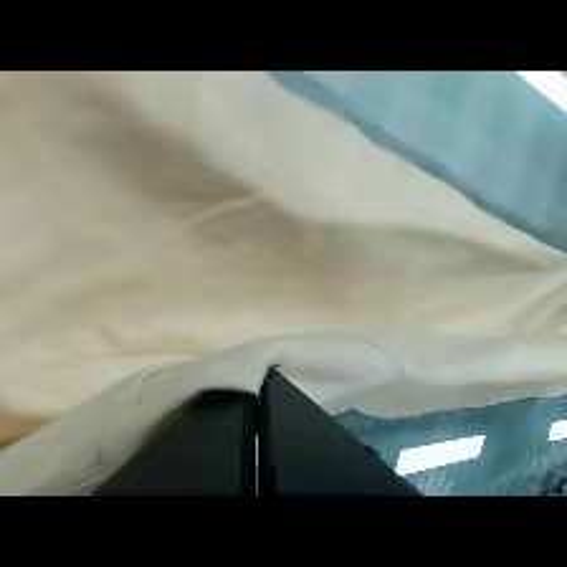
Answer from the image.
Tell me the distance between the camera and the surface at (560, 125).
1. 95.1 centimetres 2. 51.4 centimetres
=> 2
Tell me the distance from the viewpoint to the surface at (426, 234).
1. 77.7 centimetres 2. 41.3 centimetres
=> 2
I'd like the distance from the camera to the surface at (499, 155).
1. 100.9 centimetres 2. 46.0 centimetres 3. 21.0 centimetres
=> 2
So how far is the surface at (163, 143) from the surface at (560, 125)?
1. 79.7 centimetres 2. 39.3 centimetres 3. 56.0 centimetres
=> 2
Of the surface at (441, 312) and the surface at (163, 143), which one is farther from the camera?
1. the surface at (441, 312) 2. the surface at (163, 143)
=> 1
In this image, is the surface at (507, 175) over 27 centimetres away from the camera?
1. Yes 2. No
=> 1
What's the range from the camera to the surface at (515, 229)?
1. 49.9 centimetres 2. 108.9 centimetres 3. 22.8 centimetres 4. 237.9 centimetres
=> 1
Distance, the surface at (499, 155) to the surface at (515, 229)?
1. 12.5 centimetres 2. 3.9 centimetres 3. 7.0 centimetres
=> 3
